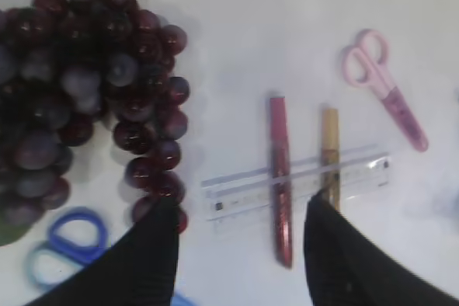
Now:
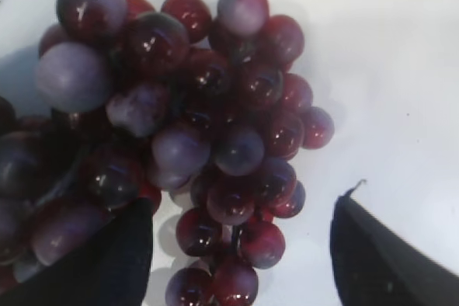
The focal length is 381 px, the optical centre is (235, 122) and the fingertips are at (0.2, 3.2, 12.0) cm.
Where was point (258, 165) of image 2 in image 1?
[136, 72]
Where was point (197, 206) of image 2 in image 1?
[121, 121]
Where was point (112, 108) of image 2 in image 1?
[22, 71]
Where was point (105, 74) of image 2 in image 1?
[7, 52]
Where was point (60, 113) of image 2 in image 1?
out of view
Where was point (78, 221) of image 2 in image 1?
[36, 138]
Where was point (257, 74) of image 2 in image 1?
[110, 18]
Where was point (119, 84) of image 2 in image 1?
[21, 56]
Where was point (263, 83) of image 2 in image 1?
[116, 23]
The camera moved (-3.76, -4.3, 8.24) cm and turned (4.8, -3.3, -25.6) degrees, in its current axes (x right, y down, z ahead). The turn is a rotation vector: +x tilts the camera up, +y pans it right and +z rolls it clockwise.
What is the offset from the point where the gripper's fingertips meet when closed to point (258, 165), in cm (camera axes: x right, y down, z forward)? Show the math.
Match in image 1: (136, 72)
Lens distortion: small
Corrected for the turn = (136, 72) rotated by (-4.8, 3.3, 25.6) degrees = (183, 71)
Disparity in y = 71 − 165 = -94 px
Pixels from centre = 71 − 122 = -51 px
Depth = (focal length × move down − pixels from centre × move ahead) / disparity = (381 × (-4.3) − (-51) × 8.24) / (-94) = (-1638.3 − (-420.24)) / (-94) = -1218.06 / (-94) = 13.0 cm
Right of the camera = (x − centre x) × depth / focal length = (258 − 235) × 13.0 / 381 = 0.8 cm
Down from the camera = (y − centre y) × depth / focal length = (165 − 122) × 13.0 / 381 = 1.5 cm
Offset = (right, down, depth) − fingertips = (0.8, 1.5, 13.0) − (0.2, 3.2, 12.0) = (0.6, -1.7, 1.0) cm
If I closed now, would that point be between the fingertips? no
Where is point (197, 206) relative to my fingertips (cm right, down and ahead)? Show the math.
Match in image 1: (121, 121)
Lens distortion: small
Corrected for the turn = (121, 121) rotated by (-4.8, 3.3, 25.6) degrees = (148, 108)
Disparity in y = 108 − 206 = -98 px
Pixels from centre = 108 − 122 = -14 px
Depth = (focal length × move down − pixels from centre × move ahead) / disparity = (381 × (-4.3) − (-14) × 8.24) / (-98) = (-1638.3 − (-115.36)) / (-98) = -1522.94 / (-98) = 15.5 cm
Right of the camera = (x − centre x) × depth / focal length = (197 − 235) × 15.5 / 381 = -1.5 cm
Down from the camera = (y − centre y) × depth / focal length = (206 − 122) × 15.5 / 381 = 3.4 cm
Offset = (right, down, depth) − fingertips = (-1.5, 3.4, 15.5) − (0.2, 3.2, 12.0) = (-1.7, 0.2, 3.5) cm
If I closed now, would that point be between the fingertips? no
